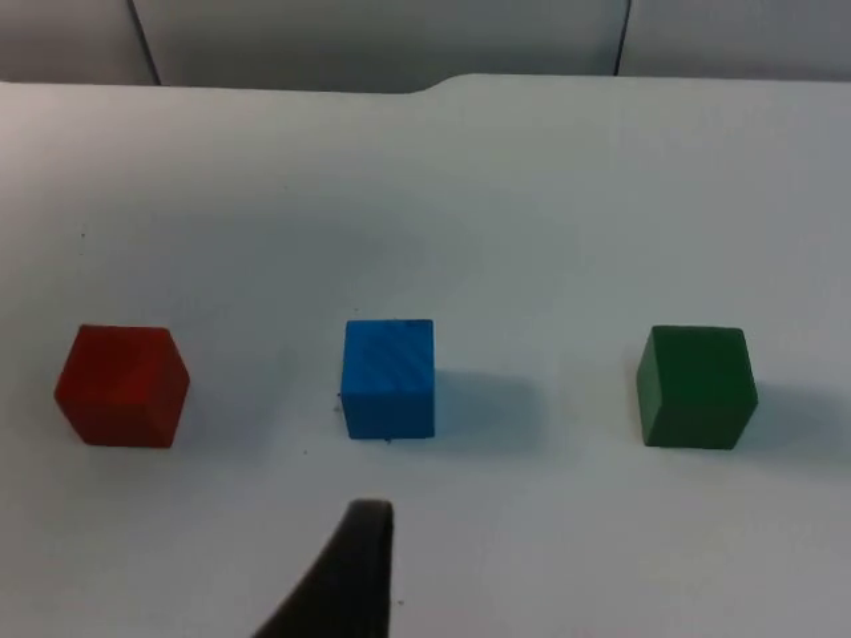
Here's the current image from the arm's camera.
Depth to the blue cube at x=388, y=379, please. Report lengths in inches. The depth is 16.9in.
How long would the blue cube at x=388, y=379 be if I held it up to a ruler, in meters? Looks like 0.069m.
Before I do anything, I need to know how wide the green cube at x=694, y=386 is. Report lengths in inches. I'd say 2.7in.
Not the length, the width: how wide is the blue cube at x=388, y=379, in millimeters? 49mm or so.
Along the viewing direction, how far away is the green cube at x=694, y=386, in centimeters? That's 42.3cm.
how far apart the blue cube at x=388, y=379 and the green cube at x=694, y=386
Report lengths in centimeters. About 15.9cm apart.
